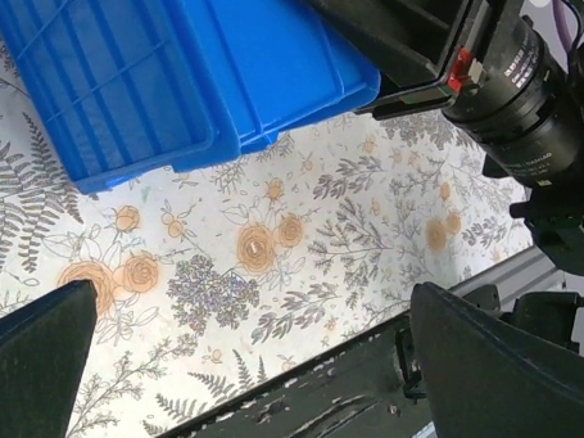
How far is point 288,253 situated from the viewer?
479mm

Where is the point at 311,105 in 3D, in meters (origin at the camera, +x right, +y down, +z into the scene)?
(0.007, -0.045, 0.220)

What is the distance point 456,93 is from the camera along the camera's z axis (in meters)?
0.24

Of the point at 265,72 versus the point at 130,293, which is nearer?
the point at 265,72

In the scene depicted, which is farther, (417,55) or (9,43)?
(9,43)

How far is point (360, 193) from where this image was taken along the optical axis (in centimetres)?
54.8

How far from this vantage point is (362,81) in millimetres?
243

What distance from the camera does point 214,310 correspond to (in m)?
0.42

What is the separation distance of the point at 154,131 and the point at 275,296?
262 mm

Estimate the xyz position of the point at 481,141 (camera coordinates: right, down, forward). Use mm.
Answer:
(104, -42, 308)

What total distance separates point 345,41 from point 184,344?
0.26 metres

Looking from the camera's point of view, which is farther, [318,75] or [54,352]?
[318,75]

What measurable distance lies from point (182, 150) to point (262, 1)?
0.211 ft

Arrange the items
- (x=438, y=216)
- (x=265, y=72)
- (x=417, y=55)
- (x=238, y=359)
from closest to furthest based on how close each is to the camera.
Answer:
(x=265, y=72), (x=417, y=55), (x=238, y=359), (x=438, y=216)

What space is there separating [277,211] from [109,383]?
0.640 ft

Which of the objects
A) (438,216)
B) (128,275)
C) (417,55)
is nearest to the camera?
(417,55)

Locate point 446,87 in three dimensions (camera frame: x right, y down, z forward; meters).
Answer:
(0.065, -0.055, 0.237)

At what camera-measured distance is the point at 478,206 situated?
697 millimetres

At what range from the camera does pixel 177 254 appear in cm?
40.5

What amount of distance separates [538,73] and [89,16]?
211mm

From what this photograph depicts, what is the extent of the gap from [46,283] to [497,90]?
0.924 feet

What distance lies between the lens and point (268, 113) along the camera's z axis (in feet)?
0.67

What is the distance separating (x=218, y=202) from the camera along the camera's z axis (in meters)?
0.43
